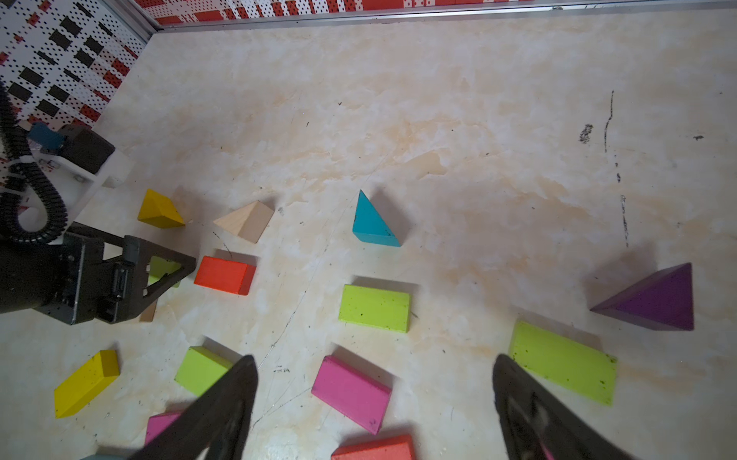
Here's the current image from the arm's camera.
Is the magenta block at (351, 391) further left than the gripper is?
Yes

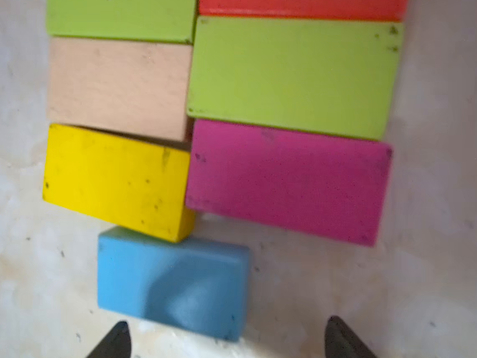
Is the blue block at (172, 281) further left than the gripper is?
Yes

